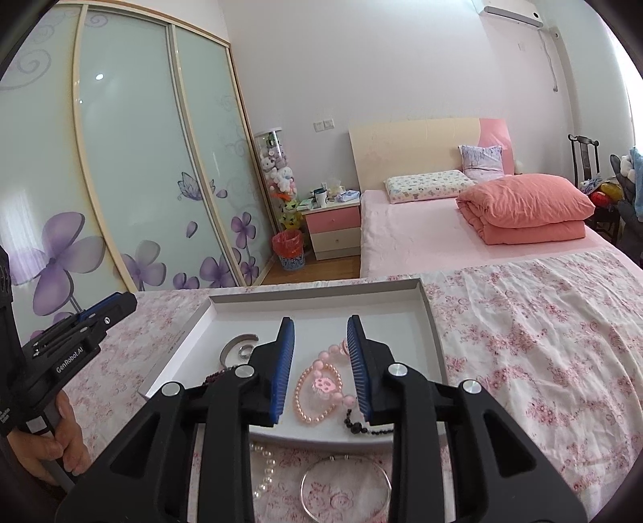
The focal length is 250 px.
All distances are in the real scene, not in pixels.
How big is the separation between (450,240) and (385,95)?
145.6cm

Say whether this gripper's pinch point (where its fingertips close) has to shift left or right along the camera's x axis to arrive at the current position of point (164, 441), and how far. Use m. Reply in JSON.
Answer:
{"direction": "left", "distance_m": 0.044}

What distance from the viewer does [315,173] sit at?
2.136 m

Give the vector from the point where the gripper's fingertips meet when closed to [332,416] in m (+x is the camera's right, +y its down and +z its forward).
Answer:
(0.010, 0.104, 0.064)

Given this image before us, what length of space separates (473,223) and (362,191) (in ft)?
3.625

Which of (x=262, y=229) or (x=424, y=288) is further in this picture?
(x=262, y=229)

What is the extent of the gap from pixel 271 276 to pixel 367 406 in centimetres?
207.3

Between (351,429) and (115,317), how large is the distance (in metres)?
0.214

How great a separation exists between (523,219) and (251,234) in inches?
72.79

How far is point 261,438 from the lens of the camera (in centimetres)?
16.2

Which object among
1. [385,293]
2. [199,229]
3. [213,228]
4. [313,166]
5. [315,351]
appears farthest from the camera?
[313,166]

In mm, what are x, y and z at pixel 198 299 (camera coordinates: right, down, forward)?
(-246, 77, 450)

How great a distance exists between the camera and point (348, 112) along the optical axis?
72.15 inches

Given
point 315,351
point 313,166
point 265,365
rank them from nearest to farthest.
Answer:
point 265,365 < point 315,351 < point 313,166

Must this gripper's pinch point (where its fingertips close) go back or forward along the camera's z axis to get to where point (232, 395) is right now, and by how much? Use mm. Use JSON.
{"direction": "back", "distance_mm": 64}

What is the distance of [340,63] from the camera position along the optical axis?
162.4 centimetres

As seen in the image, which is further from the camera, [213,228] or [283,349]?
[213,228]

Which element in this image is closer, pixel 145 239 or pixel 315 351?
pixel 315 351

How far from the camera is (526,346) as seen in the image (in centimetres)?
18.7

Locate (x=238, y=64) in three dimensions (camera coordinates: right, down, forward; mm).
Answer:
(-782, -1868, 1710)

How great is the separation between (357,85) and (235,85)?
1.114m

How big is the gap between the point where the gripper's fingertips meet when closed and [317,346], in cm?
16.4

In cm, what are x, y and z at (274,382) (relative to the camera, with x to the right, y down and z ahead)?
(-1.6, 4.2, 7.7)

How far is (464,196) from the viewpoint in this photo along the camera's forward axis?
1.180 meters

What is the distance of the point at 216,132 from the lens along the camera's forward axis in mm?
1552

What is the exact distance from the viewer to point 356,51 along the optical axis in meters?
1.542

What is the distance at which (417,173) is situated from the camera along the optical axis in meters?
1.890
